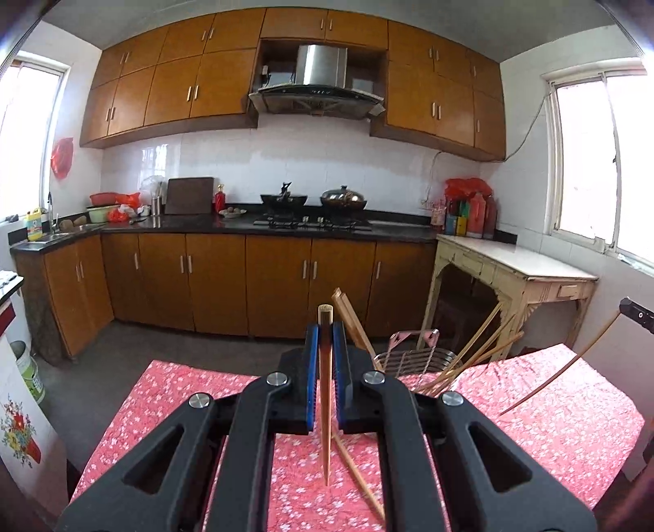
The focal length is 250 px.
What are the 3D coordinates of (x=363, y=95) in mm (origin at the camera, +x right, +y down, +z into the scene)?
(226, -1050, 1284)

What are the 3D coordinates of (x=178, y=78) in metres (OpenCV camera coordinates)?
(-1.026, -1.298, 1.155)

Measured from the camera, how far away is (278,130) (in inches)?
66.83

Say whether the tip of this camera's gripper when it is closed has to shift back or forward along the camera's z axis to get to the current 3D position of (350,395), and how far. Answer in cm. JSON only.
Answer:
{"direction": "back", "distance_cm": 6.0}

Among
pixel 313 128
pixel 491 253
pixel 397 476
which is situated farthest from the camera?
pixel 313 128

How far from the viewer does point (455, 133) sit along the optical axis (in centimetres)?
146.9

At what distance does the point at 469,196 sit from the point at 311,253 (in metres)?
1.33

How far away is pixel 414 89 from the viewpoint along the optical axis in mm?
1351

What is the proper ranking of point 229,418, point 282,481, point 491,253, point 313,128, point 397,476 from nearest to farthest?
point 397,476
point 229,418
point 282,481
point 491,253
point 313,128

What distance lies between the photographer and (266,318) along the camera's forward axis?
1514 millimetres

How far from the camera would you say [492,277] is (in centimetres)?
91.2

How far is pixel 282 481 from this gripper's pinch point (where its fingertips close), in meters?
0.28

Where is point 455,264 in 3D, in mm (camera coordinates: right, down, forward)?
(690, -6, 1226)

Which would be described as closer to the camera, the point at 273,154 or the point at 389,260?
the point at 389,260

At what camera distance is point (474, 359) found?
0.29 m

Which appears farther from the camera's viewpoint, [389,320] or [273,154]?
[273,154]

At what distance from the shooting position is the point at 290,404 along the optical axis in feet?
0.23

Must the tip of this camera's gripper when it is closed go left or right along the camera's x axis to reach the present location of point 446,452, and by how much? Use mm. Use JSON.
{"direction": "right", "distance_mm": 32}

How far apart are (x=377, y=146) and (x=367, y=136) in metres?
0.11

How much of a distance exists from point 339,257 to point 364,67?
5.150 ft

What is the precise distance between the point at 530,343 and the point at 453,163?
1.61 metres

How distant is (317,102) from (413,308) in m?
1.51

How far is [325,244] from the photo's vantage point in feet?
4.63

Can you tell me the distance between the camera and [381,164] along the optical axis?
6.063ft

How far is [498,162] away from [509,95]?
0.65m

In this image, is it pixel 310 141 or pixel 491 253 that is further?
pixel 310 141

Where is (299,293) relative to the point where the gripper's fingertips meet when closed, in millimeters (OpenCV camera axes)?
(-162, 127, 1352)
